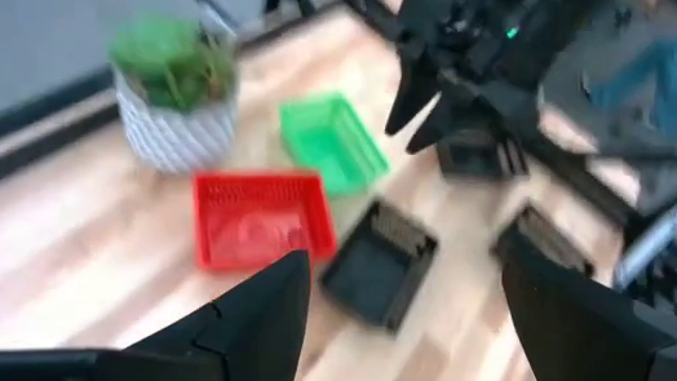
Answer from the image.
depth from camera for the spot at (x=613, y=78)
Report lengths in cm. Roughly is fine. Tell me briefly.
The depth of the spot at (x=613, y=78) is 263 cm.
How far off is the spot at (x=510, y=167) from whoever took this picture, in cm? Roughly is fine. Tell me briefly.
The distance from the camera to the spot at (x=510, y=167) is 75 cm.
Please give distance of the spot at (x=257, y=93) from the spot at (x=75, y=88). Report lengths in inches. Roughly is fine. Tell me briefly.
Taking depth into account, the spot at (x=257, y=93) and the spot at (x=75, y=88) are 16 in apart.
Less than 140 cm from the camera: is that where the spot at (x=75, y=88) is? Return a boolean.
true
